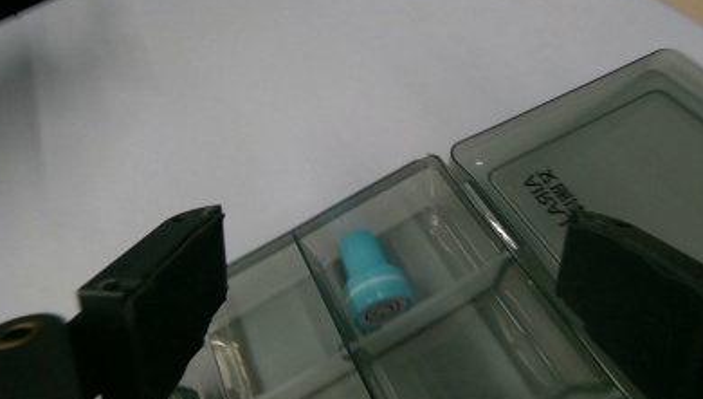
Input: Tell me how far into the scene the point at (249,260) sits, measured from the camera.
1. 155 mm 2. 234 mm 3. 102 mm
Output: 1
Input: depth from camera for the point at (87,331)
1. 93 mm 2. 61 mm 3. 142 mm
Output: 2
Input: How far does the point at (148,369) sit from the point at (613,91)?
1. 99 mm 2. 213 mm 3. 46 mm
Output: 2
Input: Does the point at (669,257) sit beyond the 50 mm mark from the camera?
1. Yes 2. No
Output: 1
